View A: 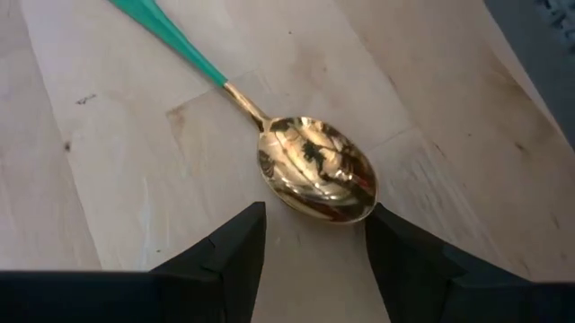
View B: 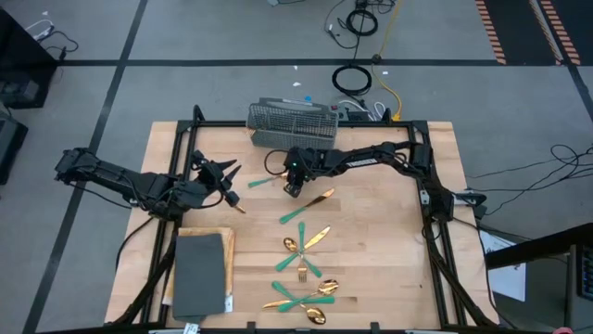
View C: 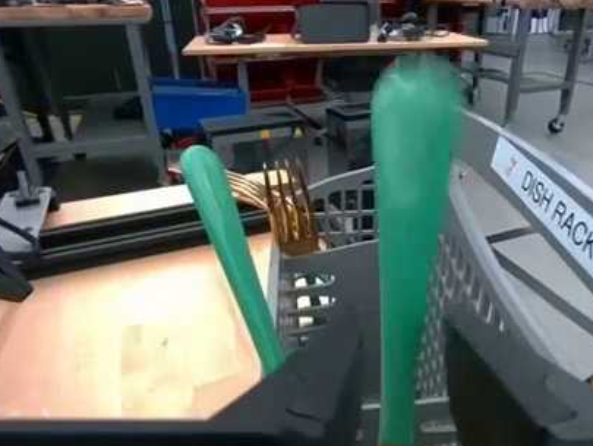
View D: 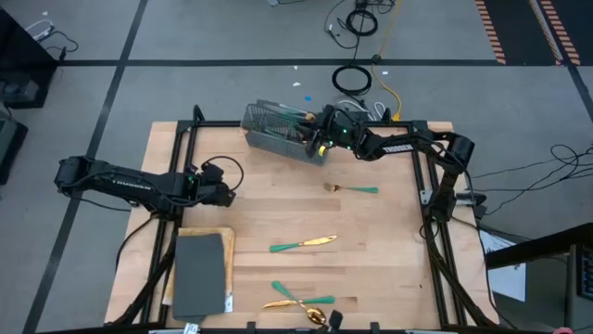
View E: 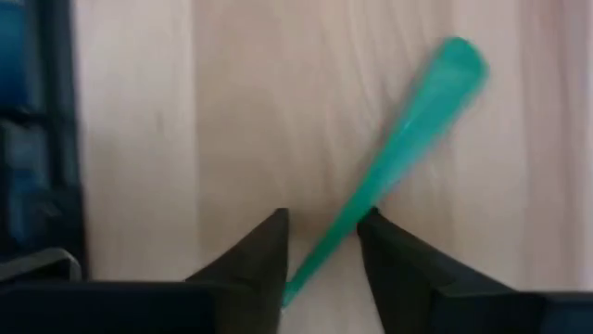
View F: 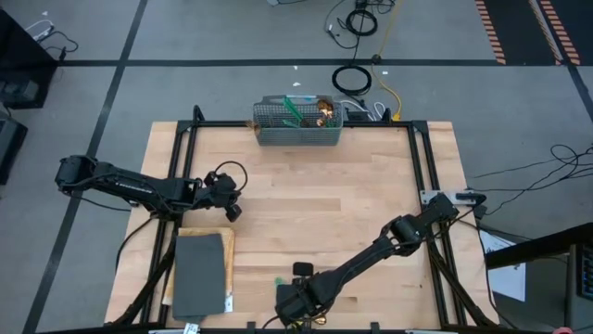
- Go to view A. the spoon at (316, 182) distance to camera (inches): 3.7
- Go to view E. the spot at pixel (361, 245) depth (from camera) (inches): 4.1
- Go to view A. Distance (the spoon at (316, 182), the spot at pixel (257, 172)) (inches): 1.2
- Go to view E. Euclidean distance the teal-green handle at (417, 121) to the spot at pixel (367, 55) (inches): 1.0
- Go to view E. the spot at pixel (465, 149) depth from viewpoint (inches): 3.7
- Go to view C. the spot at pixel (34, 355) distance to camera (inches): 15.7
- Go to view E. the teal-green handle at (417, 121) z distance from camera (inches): 3.7
